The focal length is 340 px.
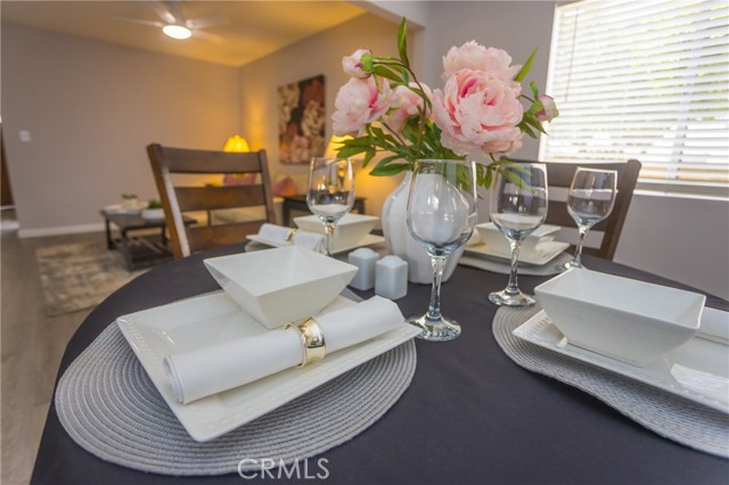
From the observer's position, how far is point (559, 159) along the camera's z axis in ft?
7.39

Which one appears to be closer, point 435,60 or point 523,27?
point 523,27

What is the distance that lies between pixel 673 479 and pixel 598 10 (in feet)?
8.36

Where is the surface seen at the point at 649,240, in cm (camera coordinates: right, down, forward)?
(161, -1, 194)

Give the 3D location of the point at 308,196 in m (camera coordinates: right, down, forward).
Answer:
(-0.13, -0.11, 0.79)

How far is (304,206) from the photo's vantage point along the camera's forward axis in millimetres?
3143

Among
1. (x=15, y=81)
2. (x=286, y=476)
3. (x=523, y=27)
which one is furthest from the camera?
(x=15, y=81)

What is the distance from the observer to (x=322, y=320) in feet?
1.30

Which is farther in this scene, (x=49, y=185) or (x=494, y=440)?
(x=49, y=185)

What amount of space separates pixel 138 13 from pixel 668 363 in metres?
4.71

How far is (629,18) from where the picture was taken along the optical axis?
189 centimetres

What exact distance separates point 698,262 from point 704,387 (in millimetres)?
1953

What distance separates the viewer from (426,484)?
28cm

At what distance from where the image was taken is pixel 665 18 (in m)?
1.78

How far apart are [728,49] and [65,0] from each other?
494 centimetres

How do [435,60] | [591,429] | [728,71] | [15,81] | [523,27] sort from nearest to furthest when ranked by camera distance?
1. [591,429]
2. [728,71]
3. [523,27]
4. [435,60]
5. [15,81]

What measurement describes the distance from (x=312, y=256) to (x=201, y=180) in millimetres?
5425

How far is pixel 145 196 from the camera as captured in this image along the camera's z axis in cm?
489

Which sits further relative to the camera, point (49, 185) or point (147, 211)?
point (49, 185)

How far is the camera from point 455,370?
43cm

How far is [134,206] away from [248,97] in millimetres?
2689

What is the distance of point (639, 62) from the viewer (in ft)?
6.15

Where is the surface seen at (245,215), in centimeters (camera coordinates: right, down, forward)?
(-118, -27, 339)
